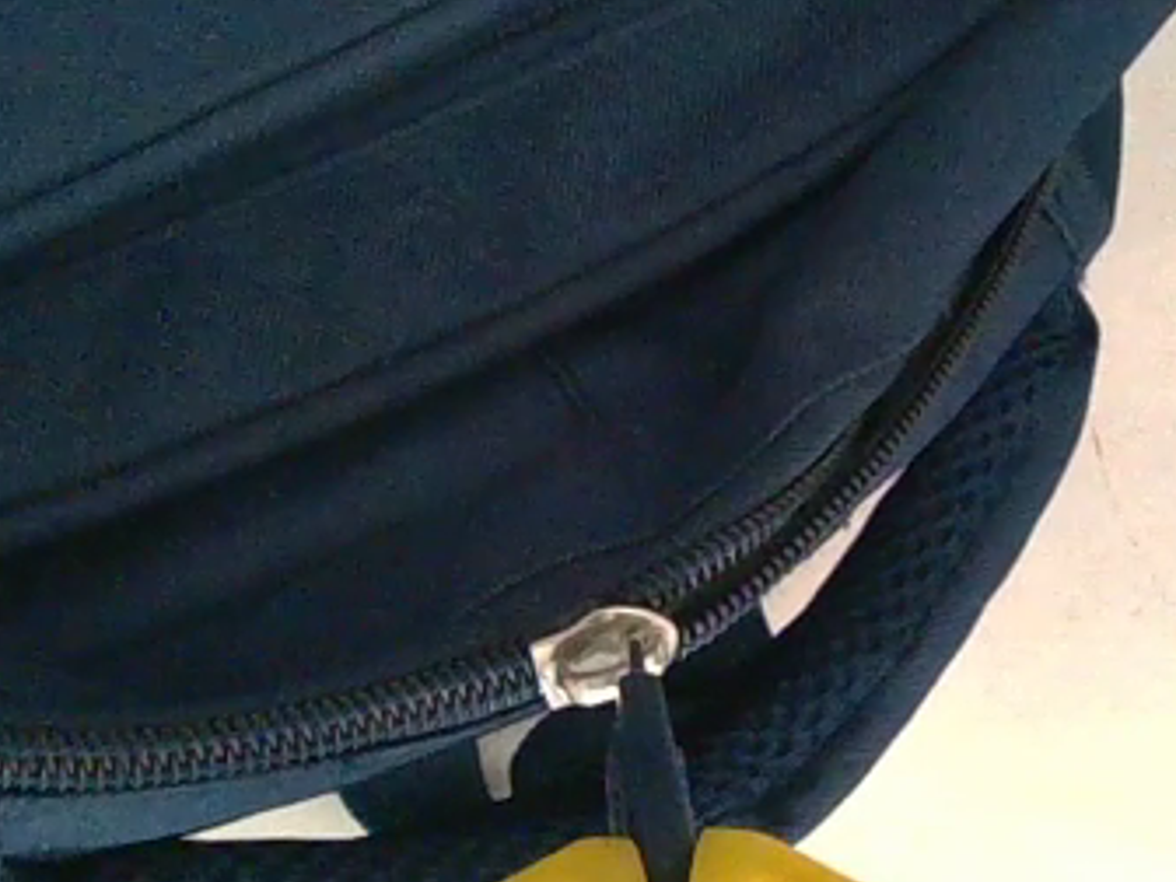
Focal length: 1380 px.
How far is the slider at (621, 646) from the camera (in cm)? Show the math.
Real span ~ 1.4 cm
Edges: (541, 689), (671, 620)
Span in pixels = sqrt((671 - 541)**2 + (689 - 620)**2) = 147 px
Distance from the camera = focal length * real span / span in pixels = 1380 * 1.4 / 147 = 13.1 cm
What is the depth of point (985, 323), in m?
0.164
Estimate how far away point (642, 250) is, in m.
0.171
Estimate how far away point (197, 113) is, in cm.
15.0
